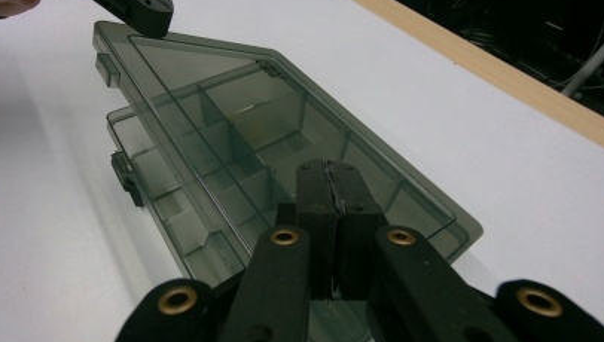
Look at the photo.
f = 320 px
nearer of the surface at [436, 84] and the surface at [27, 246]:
The surface at [27, 246].
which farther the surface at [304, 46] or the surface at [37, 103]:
The surface at [304, 46].
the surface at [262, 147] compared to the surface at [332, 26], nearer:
The surface at [262, 147].
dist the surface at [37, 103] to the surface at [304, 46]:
25.4 centimeters.
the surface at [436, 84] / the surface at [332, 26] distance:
14.6 centimeters.
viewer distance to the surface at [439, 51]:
41.8 centimeters.
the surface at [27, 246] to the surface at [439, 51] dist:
45.8 centimeters.
